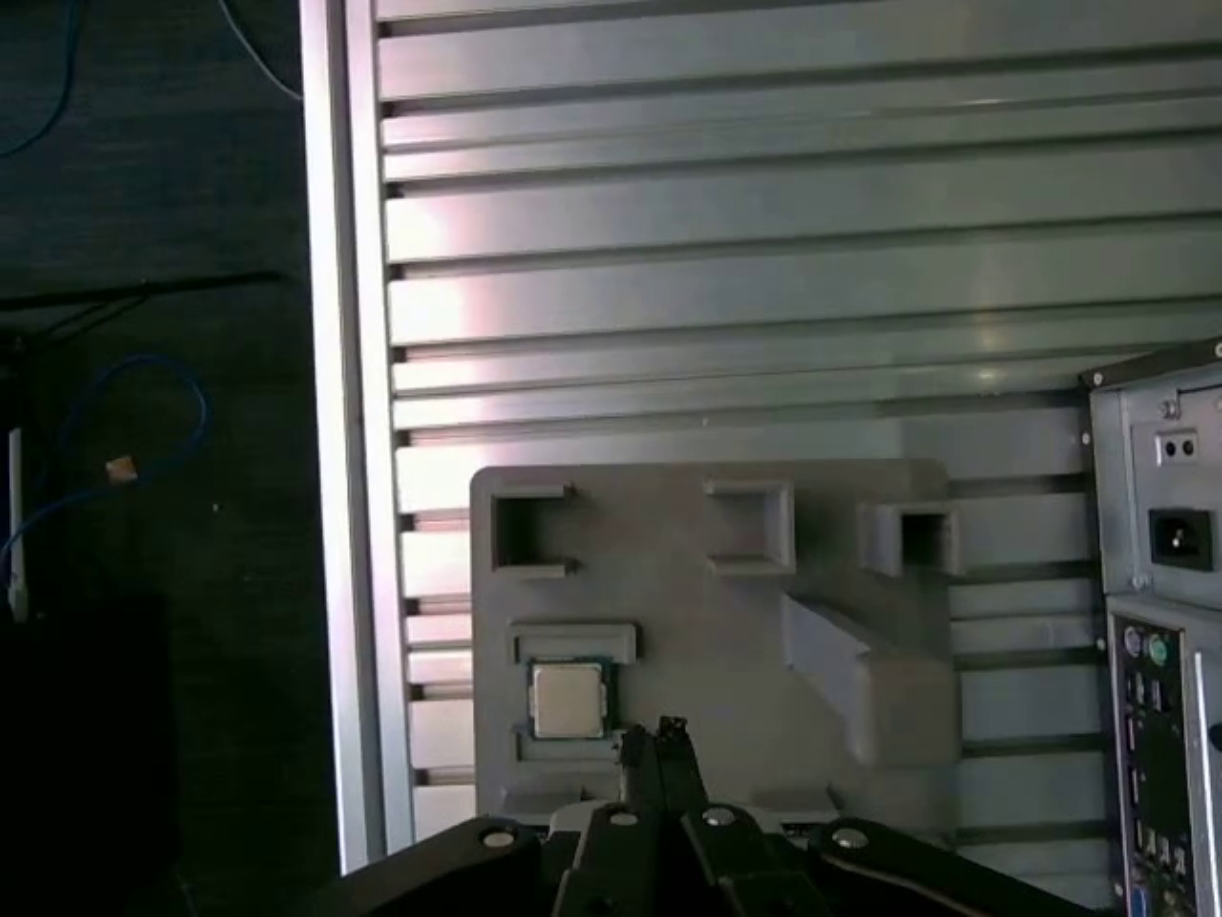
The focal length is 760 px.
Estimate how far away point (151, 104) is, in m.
1.272
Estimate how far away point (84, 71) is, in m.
1.280
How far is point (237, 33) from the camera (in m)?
1.264
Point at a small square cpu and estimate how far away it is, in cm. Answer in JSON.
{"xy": [569, 688], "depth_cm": 33.3}
